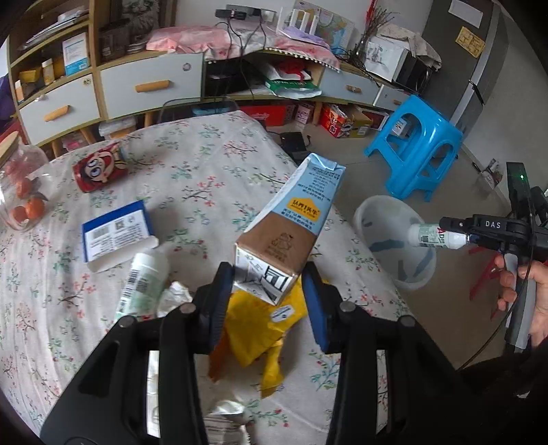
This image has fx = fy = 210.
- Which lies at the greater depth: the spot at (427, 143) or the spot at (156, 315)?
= spot at (427, 143)
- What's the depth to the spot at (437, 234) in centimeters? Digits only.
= 21.1
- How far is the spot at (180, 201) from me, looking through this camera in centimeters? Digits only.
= 25.7
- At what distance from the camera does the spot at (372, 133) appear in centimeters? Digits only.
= 126.2
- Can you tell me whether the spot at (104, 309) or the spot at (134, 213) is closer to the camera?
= spot at (104, 309)
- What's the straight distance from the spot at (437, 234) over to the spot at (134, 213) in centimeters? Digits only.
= 37.8
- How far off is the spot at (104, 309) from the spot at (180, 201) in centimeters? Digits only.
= 16.6
